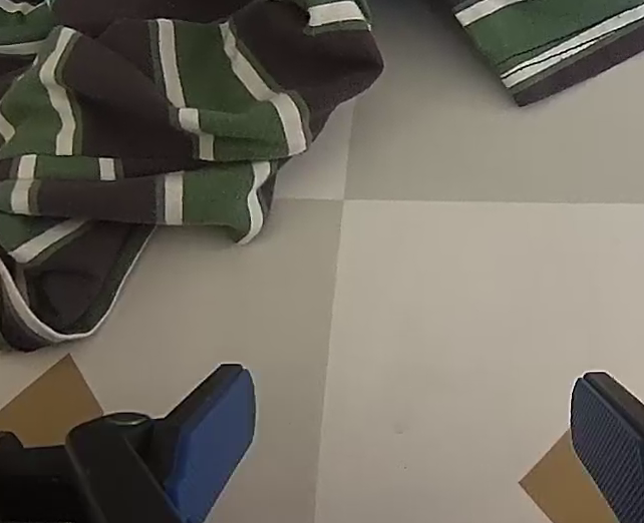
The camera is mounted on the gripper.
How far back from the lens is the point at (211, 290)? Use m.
0.25
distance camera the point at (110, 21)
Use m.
0.25
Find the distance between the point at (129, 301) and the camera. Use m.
0.25
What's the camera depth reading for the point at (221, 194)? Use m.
0.24
